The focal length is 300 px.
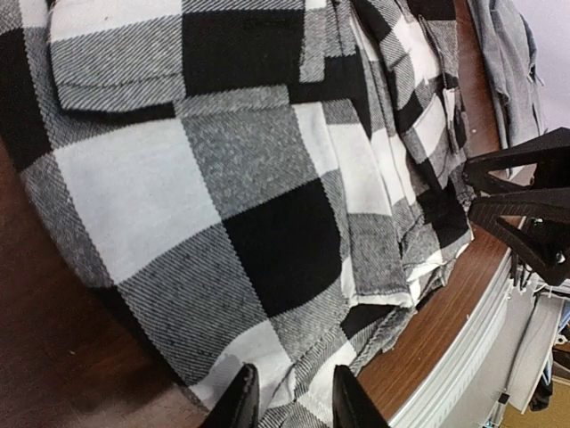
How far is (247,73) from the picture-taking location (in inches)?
3.41

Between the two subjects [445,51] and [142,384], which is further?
[445,51]

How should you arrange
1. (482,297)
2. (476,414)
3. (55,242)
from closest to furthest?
1. (55,242)
2. (482,297)
3. (476,414)

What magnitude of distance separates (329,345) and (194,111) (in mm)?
107

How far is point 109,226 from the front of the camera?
2.75 inches

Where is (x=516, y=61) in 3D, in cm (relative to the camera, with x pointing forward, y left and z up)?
(24.2, -25.5, 18.4)

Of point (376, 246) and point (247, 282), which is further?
point (376, 246)

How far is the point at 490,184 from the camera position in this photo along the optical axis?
16.3 cm

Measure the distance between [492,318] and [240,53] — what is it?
0.407 meters

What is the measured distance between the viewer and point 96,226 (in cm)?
6.7

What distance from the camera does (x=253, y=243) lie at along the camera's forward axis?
100 mm

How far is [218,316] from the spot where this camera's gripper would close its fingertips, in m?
0.034

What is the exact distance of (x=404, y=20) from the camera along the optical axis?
11.7 cm

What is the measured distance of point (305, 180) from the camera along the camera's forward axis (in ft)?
0.351

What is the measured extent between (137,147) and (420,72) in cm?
13.7

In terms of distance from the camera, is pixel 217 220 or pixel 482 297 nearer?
pixel 217 220

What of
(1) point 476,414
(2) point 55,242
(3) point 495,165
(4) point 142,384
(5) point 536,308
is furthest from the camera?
(5) point 536,308

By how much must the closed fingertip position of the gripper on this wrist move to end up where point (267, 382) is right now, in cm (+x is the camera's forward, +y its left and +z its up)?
(1.1, 1.1, -0.8)

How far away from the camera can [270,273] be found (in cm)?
10.3

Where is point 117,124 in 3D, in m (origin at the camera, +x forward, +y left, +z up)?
(0.071, 0.049, 0.027)

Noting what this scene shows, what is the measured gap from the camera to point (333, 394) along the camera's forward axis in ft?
0.297

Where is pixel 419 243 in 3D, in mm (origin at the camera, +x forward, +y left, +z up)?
(157, -71, -12)

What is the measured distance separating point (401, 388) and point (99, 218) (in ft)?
0.752

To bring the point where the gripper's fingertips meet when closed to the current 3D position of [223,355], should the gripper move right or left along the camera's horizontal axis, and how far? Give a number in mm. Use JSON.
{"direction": "left", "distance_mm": 24}

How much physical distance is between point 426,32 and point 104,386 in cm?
23.7

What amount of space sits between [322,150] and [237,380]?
8.3 centimetres

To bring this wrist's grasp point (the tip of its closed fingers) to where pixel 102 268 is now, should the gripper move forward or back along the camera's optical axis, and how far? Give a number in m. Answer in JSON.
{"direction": "back", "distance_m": 0.024}
